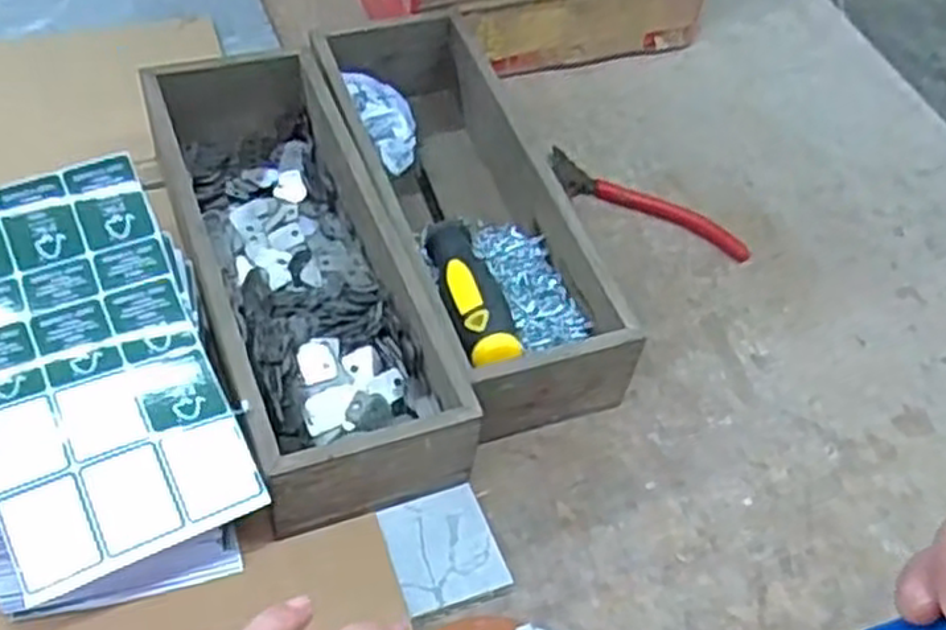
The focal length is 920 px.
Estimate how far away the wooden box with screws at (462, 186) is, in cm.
53.9
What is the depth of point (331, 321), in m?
0.460
